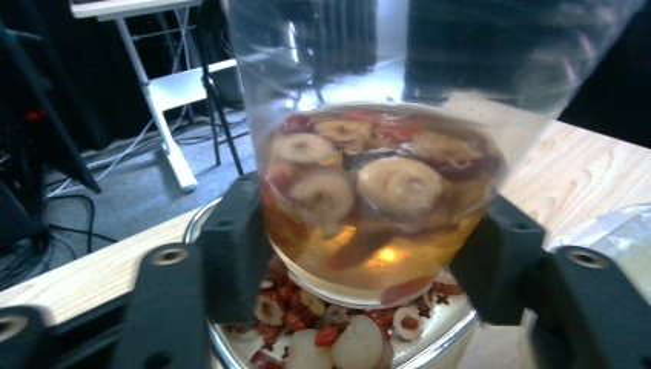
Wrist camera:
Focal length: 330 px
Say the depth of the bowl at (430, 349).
4.8 inches.

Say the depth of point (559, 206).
14.1 inches.

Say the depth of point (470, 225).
3.1 inches.

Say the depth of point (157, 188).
59.8 inches.

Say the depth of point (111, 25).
62.7 inches.

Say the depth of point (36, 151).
57.9 inches.

